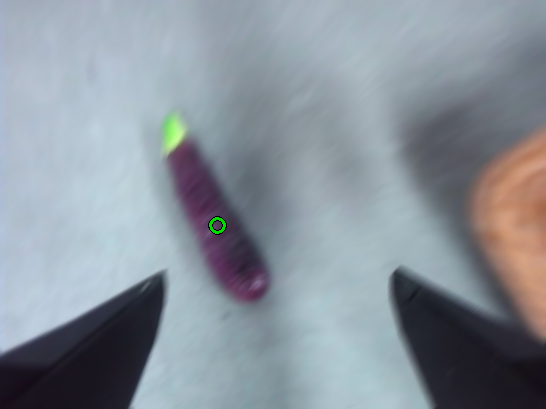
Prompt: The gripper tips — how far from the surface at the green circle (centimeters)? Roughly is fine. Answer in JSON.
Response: {"result_cm": 18}

